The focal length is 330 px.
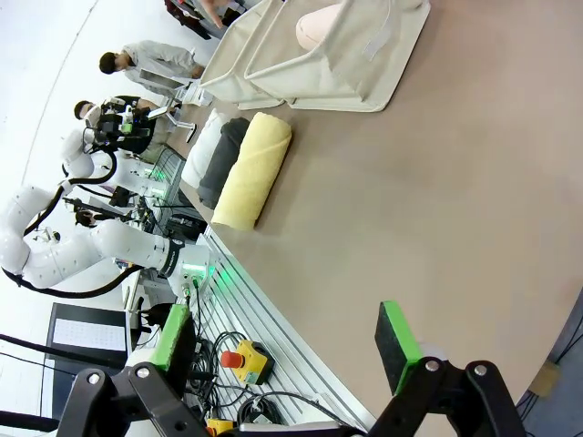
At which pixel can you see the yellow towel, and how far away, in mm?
[252, 169], 565 mm

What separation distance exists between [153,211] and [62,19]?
13.478 feet

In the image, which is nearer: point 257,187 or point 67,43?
point 257,187

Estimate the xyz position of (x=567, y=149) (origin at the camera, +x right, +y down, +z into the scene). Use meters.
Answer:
(0.246, -0.067, 0.215)

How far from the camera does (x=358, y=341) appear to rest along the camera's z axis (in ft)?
1.16

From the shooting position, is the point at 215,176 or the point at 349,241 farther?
the point at 215,176

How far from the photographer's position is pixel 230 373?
2.627ft

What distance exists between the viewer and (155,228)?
2.01 m

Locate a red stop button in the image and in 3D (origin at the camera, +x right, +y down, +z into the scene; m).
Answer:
(244, 360), at (-0.103, 0.291, 0.665)

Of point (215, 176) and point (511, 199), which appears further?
point (215, 176)

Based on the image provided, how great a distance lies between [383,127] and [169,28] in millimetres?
5345

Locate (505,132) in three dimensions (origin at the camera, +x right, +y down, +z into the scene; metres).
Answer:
(0.213, -0.092, 0.274)

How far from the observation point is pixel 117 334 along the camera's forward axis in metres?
1.15

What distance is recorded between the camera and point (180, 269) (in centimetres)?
101.7

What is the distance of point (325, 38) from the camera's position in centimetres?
34.1

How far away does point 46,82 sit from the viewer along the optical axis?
3.56 meters

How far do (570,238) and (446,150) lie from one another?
0.17m

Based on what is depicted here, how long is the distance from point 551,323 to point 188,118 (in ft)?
8.12

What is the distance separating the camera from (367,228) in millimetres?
392
